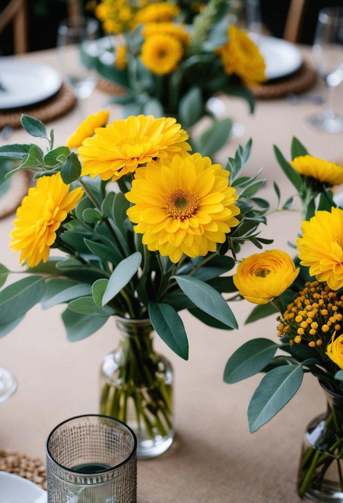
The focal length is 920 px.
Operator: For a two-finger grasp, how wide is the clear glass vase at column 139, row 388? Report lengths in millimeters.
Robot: about 77mm
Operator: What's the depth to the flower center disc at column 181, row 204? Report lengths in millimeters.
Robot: about 841mm
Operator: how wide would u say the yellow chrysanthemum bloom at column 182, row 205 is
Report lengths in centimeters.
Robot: about 9.9cm
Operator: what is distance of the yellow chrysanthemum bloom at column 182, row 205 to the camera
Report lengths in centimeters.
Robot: about 84.0cm
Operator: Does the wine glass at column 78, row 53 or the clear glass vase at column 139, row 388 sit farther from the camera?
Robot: the wine glass
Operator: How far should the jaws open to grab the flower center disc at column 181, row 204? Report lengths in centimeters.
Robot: about 3.0cm
